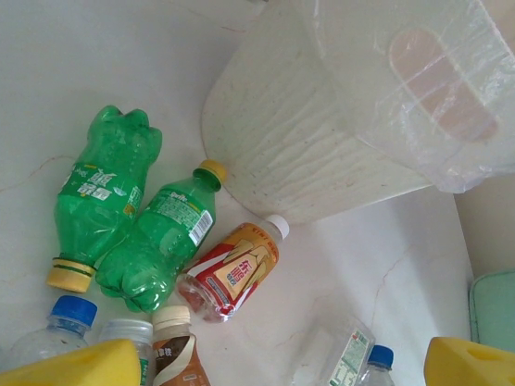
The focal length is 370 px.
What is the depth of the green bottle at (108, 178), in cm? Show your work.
True size ≈ 16.2 cm
Edge pixels: (59, 287), (140, 110)
Size in the image = √((140 - 59)² + (287 - 110)²) = 195 px
Depth = focal length · true size / size in the image = 370 · 16.2 / 195 = 30.7 cm
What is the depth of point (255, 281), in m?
0.348
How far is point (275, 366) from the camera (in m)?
0.394
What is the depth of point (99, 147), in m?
0.298
